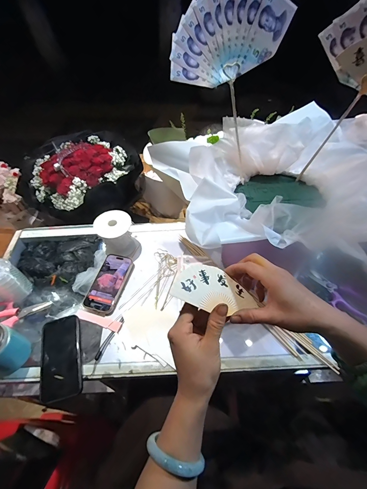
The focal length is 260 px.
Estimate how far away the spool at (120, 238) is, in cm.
66.1
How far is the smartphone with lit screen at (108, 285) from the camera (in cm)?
61.9
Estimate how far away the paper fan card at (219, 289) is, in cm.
33.7
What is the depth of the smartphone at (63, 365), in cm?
51.5
